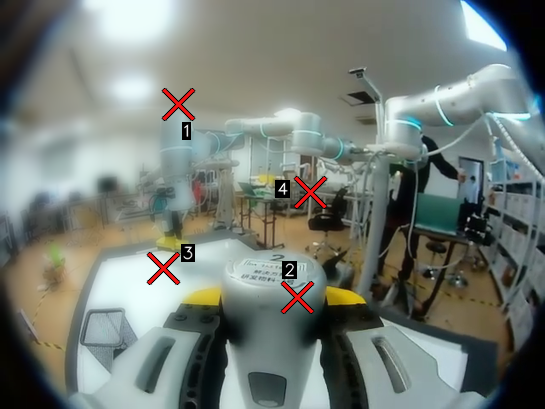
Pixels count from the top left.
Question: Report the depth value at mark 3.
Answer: 0.5 meters

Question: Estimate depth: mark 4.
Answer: 3.5 meters

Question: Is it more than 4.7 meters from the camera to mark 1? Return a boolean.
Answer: False

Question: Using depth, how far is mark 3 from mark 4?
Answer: 3.3 meters

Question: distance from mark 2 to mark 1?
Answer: 4.3 meters

